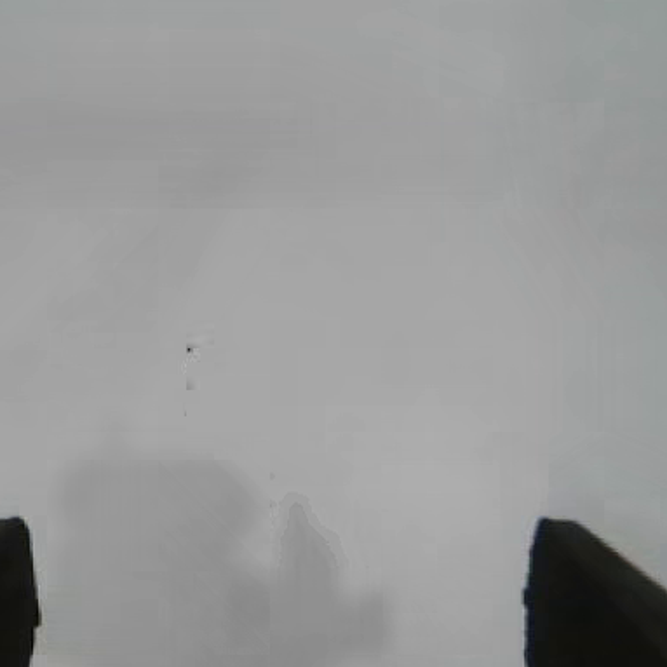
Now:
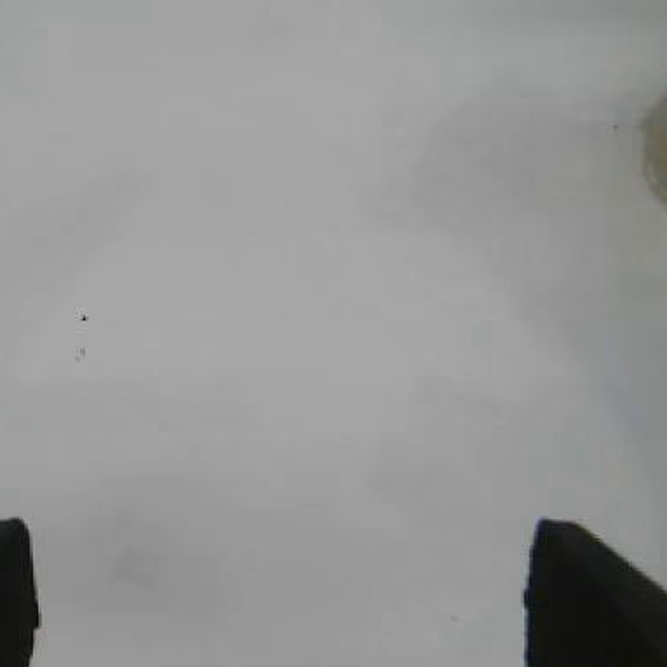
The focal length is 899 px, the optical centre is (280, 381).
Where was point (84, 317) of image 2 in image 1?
[188, 348]
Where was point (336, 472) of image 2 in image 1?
[425, 539]
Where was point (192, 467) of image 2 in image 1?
[296, 522]
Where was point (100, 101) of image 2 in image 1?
[202, 57]
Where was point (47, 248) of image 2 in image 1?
[156, 258]
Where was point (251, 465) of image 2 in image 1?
[348, 525]
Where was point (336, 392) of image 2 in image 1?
[431, 454]
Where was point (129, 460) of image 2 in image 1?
[240, 509]
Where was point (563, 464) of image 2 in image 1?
[633, 551]
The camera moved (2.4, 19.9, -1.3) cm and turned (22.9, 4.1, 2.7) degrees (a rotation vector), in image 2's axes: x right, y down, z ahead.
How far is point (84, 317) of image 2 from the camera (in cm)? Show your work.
Match in image 1: (188, 348)
Lens distortion: small
Corrected for the turn = (188, 348) rotated by (-22.9, -4.1, -2.7) degrees = (120, 731)
Disparity in y = 731 - 317 = 414 px
Pixels from centre = 731 - 381 = 350 px
Depth = (focal length * move down - pixels from centre * move ahead) / disparity = (899 * 19.9 - 350 * (-1.3)) / 414 = (17890.1 - (-455)) / 414 = 18345.1 / 414 = 44.3 cm
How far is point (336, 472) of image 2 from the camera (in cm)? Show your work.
Match in image 1: (425, 539)
Lens distortion: small
Corrected for the turn = (425, 539) rotated by (-22.9, -4.1, -2.7) degrees = (396, 950)
Disparity in y = 950 - 472 = 478 px
Pixels from centre = 950 - 381 = 569 px
Depth = (focal length * move down - pixels from centre * move ahead) / disparity = (899 * 19.9 - 569 * (-1.3)) / 478 = (17890.1 - (-739.7)) / 478 = 18629.8 / 478 = 39.0 cm
